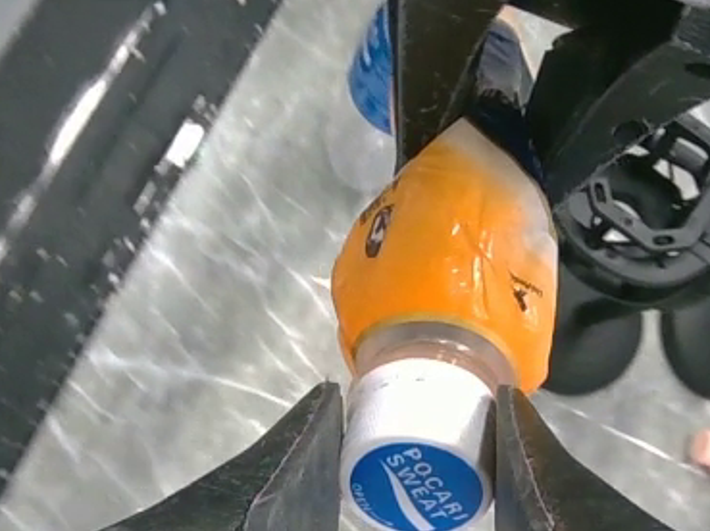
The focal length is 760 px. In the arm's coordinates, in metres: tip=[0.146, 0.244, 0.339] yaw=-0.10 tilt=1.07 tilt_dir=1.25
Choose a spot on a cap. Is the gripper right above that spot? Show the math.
Cap: pixel (418, 445)
Where the gripper would land: (416, 409)
Offset right in the picture ≈ -0.004 m
Offset up in the picture ≈ -0.006 m
Picture right, in the arm's axes = (cos(yaw), sin(yaw)) = (cos(-0.10), sin(-0.10)) = (0.995, -0.100)
Picture up, in the arm's axes = (-sin(yaw), cos(yaw)) = (0.100, 0.995)
Move = offset right × picture right + offset up × picture up = -0.004 × (0.995, -0.100) + (-0.006) × (0.100, 0.995) = (-0.005, -0.006) m
New position = tip + move = (0.146, 0.244) + (-0.005, -0.006) = (0.141, 0.238) m
Distance to move = √((-0.005)² + (-0.006)²) = 0.008 m
Lined up (within 0.02 m)? 0.008 < 0.02, so yes
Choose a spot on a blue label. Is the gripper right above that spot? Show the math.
Blue label: pixel (414, 487)
Where the gripper would land: (416, 409)
Offset right in the picture ≈ -0.003 m
Offset up in the picture ≈ -0.014 m
Picture right, in the arm's axes = (cos(yaw), sin(yaw)) = (cos(-0.10), sin(-0.10)) = (0.995, -0.100)
Picture up, in the arm's axes = (-sin(yaw), cos(yaw)) = (0.100, 0.995)
Move = offset right × picture right + offset up × picture up = -0.003 × (0.995, -0.100) + (-0.014) × (0.100, 0.995) = (-0.004, -0.014) m
New position = tip + move = (0.146, 0.244) + (-0.004, -0.014) = (0.142, 0.230) m
Distance to move = √((-0.004)² + (-0.014)²) = 0.015 m
Lined up (within 0.02 m)? 0.015 < 0.02, so yes
